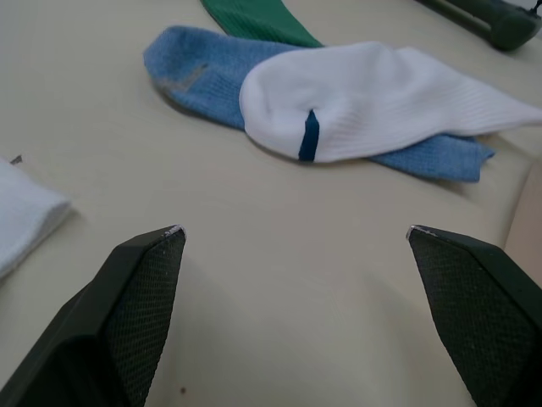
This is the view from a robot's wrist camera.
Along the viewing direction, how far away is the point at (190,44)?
Approx. 19.5 centimeters
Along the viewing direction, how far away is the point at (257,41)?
Approx. 21.2 centimeters
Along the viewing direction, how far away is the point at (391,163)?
Approx. 18.5 centimeters
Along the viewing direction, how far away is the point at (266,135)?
Approx. 16.7 centimeters
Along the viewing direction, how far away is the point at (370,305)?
Approx. 12.6 centimeters
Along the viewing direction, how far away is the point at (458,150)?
Approx. 18.7 centimeters
